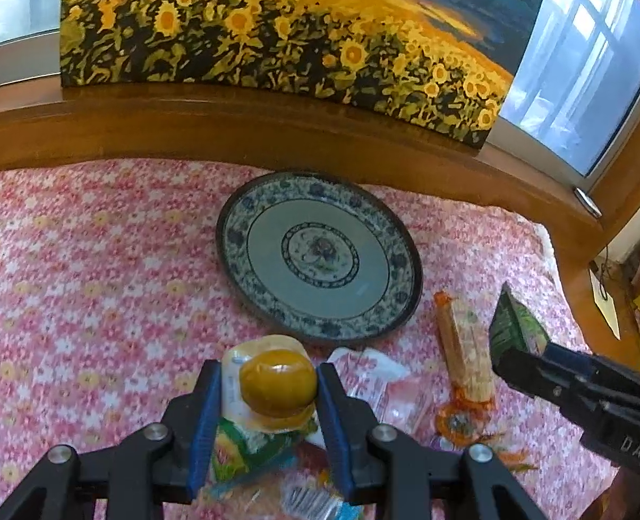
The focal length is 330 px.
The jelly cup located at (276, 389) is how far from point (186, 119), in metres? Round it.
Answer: I get 0.24 metres.
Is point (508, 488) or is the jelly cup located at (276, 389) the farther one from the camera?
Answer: The jelly cup located at (276, 389) is the farther one.
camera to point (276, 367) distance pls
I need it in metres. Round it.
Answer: Its depth is about 0.10 metres.
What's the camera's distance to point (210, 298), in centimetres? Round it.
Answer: Approximately 21 centimetres.
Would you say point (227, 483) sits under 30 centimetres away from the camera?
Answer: Yes
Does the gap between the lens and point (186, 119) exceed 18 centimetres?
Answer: Yes
